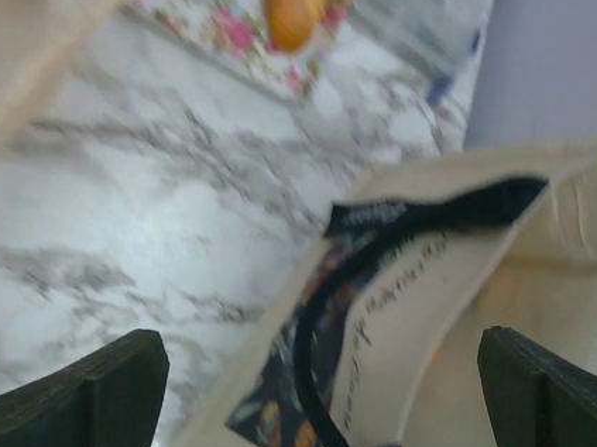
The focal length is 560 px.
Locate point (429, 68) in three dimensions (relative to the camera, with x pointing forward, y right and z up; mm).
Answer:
(588, 139, 163)

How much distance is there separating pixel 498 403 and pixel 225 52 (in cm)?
43.6

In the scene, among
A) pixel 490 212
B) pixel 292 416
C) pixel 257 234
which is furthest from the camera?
pixel 257 234

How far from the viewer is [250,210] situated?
19.95 inches

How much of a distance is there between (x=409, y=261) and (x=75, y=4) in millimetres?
330

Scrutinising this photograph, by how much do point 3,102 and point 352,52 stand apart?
31.1 cm

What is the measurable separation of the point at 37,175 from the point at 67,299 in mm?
97

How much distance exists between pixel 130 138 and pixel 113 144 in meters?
0.014

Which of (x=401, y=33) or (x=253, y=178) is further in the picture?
(x=401, y=33)

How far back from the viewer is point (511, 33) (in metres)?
0.633

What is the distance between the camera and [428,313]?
0.299 m

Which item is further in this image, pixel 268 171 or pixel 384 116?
pixel 384 116

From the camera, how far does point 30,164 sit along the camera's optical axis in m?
0.438

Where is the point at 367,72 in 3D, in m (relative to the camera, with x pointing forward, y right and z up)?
(0.569, 0.071, 0.152)

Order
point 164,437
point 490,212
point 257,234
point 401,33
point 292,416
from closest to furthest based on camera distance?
point 490,212 → point 292,416 → point 164,437 → point 257,234 → point 401,33

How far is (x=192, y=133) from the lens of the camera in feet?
1.608

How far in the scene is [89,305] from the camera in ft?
1.463

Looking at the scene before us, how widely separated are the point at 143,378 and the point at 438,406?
1.363 feet

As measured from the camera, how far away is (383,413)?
0.898ft

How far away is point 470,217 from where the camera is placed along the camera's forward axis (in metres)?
0.337

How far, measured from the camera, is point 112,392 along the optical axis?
114 millimetres

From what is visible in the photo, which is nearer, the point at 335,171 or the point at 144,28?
the point at 144,28

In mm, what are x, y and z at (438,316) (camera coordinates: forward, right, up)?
(289, 75, -50)
